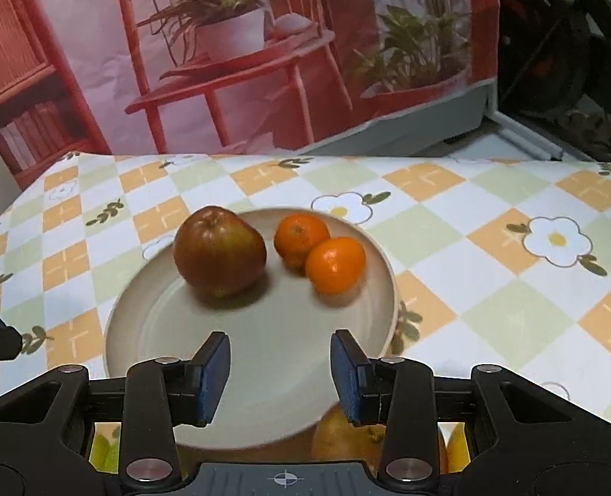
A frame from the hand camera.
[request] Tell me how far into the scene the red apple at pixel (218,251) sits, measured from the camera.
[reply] I'd say 11.4 inches.
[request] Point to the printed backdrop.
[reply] (194,2)
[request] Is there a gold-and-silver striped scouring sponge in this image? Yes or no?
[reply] no
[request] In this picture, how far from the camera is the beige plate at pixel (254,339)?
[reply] Roughly 11.4 inches from the viewpoint.
